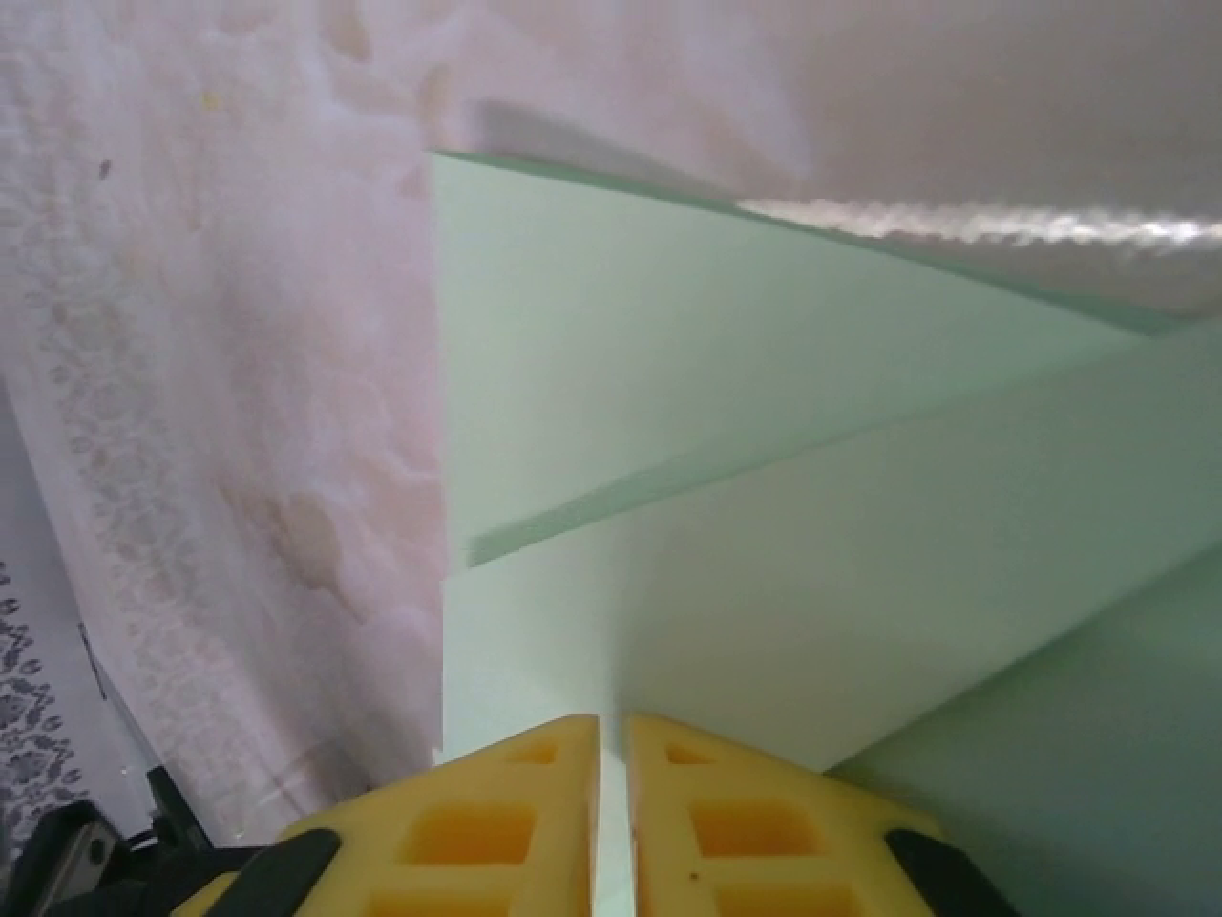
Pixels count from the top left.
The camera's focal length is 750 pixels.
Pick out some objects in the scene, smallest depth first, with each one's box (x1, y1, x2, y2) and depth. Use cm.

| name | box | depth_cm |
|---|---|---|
| light green paper sheet | [443, 323, 1222, 770] | 7.3 |
| light green paper sheet | [433, 155, 1149, 569] | 8.3 |

